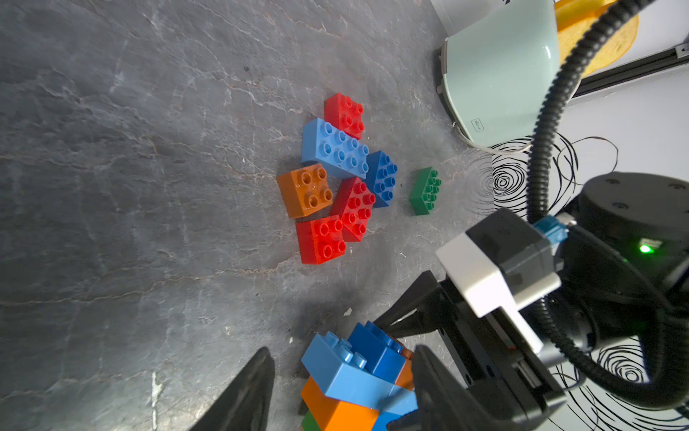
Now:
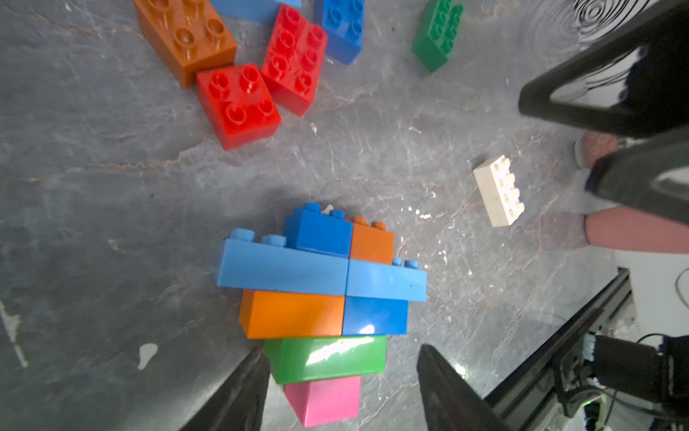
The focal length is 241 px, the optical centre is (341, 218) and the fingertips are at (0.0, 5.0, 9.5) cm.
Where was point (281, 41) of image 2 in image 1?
[353, 201]
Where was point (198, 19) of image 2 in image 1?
[318, 187]
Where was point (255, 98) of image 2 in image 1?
[337, 239]
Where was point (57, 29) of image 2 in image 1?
[235, 174]
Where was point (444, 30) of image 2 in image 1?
[430, 196]
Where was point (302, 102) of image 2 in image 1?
[354, 239]
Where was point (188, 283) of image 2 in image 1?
[262, 365]
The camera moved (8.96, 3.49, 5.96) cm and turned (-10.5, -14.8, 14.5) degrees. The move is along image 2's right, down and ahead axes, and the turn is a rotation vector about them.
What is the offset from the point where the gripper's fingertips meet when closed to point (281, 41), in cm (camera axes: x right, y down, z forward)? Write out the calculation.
Same point in image 1: (353, 201)
Lens distortion: small
Corrected for the turn = (353, 201) rotated by (10.5, 14.8, -14.5) degrees = (408, 143)
Disparity in x = 408 − 281 = 127 px
Pixels from centre = 408 − 341 = 67 px
Depth = (focal length × move right − pixels from centre × move ahead) / disparity = (241 × 8.96 − 67 × 5.96) / 127 = (2159.36 − 399.32) / 127 = 1760.04 / 127 = 13.9 cm
Right of the camera ≈ -3.5 cm
Down from the camera ≈ -9.5 cm
From the fingertips = (right, down, depth) − fingertips = (-3.5, -9.5, 13.9) − (0.0, 5.0, 9.5) = (-3.5, -14.5, 4.4) cm
Between the fingers? no
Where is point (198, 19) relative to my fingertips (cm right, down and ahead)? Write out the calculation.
Same point in image 1: (318, 187)
Lens distortion: small
Corrected for the turn = (318, 187) rotated by (10.5, 14.8, -14.5) degrees = (367, 140)
Disparity in x = 367 − 198 = 169 px
Pixels from centre = 367 − 341 = 26 px
Depth = (focal length × move right − pixels from centre × move ahead) / disparity = (241 × 8.96 − 26 × 5.96) / 169 = (2159.36 − 154.96) / 169 = 2004.4 / 169 = 11.9 cm
Right of the camera ≈ -7.1 cm
Down from the camera ≈ -9.2 cm
From the fingertips = (right, down, depth) − fingertips = (-7.1, -9.2, 11.9) − (0.0, 5.0, 9.5) = (-7.1, -14.2, 2.4) cm
Between the fingers? no
